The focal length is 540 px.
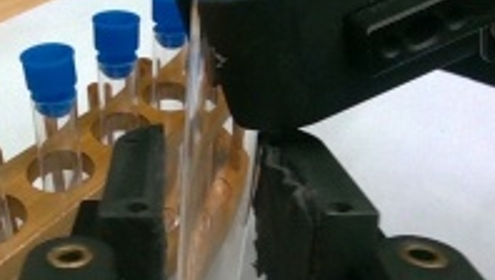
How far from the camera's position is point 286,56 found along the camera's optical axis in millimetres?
79

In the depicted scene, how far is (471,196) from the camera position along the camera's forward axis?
12.95 inches

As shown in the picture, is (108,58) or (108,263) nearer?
(108,263)

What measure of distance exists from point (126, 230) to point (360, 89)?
0.141ft

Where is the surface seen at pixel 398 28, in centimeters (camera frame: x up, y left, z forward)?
(1.6, -2.1, 8.2)

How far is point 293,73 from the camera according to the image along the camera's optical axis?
0.250 feet

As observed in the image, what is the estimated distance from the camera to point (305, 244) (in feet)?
0.255

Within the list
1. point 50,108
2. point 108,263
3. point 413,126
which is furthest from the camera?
point 413,126

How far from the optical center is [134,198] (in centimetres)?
7.9

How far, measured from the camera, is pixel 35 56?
0.157 meters

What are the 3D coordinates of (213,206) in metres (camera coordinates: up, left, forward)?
(-0.010, 0.006, 0.085)

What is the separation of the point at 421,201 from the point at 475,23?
246 millimetres

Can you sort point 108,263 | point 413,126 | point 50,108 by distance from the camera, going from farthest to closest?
point 413,126, point 50,108, point 108,263

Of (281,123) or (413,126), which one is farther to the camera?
(413,126)

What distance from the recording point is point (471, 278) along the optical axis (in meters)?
0.071

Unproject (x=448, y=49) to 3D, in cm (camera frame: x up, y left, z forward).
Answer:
(1.4, -3.0, 8.7)

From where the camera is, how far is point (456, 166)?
13.77 inches

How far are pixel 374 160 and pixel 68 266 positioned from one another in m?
0.293

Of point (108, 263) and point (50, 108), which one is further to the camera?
point (50, 108)

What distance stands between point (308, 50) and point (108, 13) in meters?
0.122

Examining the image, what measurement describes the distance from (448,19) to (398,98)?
325 millimetres

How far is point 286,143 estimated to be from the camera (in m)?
0.093

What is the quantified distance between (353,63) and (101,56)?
0.117m
